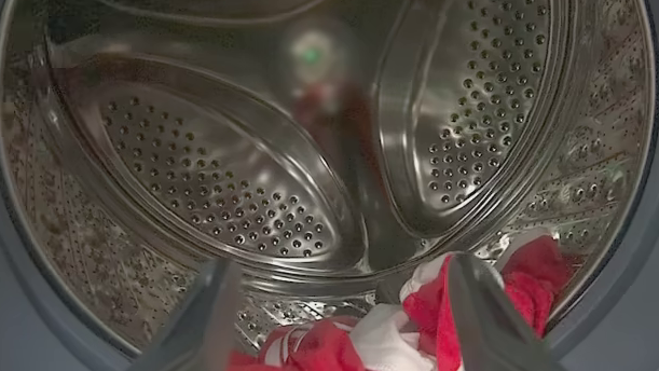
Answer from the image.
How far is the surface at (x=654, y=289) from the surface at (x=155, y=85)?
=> 45.7 cm
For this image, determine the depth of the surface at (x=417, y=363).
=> 29.1 cm
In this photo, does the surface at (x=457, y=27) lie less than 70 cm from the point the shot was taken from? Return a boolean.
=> true
